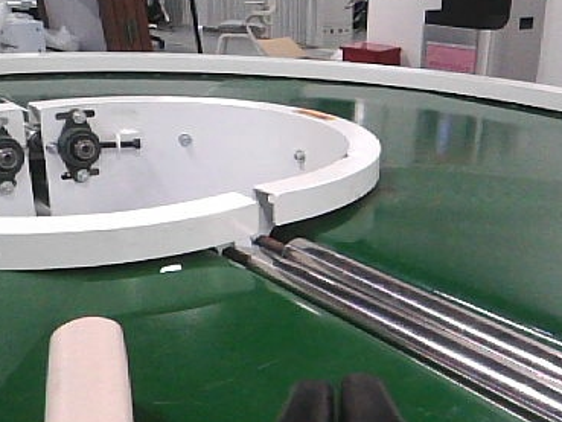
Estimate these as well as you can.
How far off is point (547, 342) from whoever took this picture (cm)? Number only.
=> 52.3
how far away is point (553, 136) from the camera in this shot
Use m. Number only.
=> 1.152
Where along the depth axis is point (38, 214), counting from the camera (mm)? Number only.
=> 1130
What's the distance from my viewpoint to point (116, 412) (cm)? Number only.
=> 34.2
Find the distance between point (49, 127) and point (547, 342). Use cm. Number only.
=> 81.4
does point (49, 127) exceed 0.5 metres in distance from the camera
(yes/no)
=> yes
